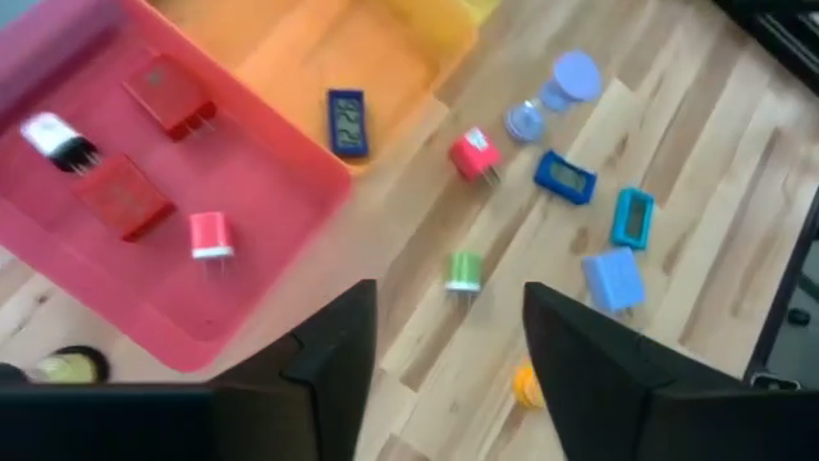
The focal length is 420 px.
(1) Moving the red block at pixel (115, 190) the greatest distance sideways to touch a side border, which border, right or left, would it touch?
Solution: right
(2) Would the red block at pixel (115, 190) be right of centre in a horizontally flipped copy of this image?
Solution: yes
